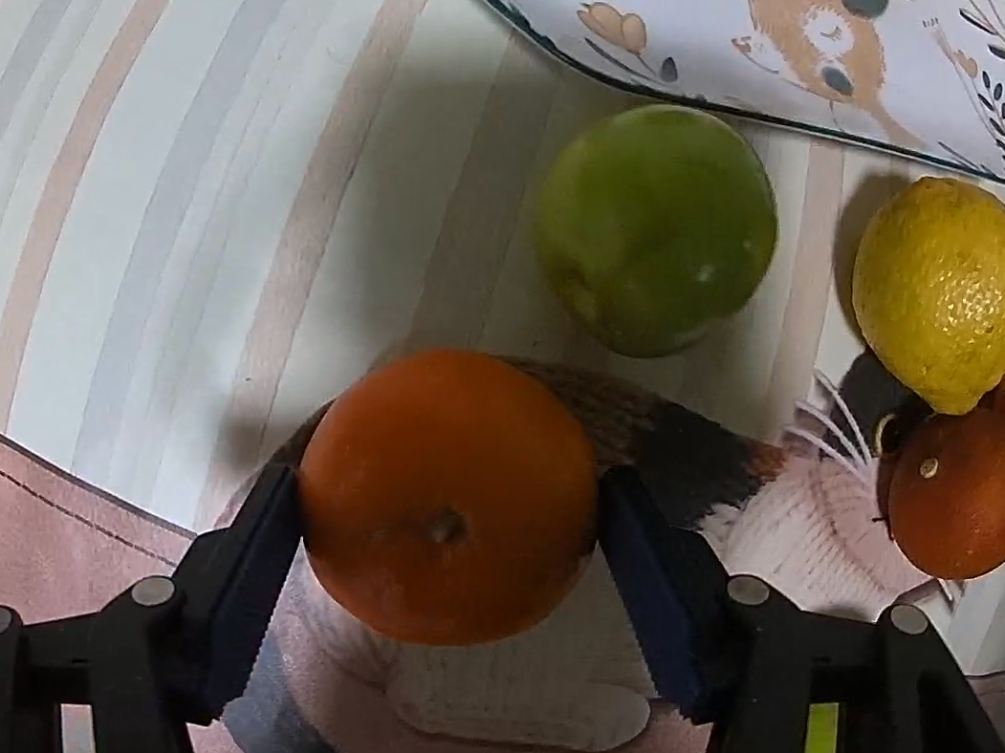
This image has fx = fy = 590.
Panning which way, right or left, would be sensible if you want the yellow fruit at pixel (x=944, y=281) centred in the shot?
right
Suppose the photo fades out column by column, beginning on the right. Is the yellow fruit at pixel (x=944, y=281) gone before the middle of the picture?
yes
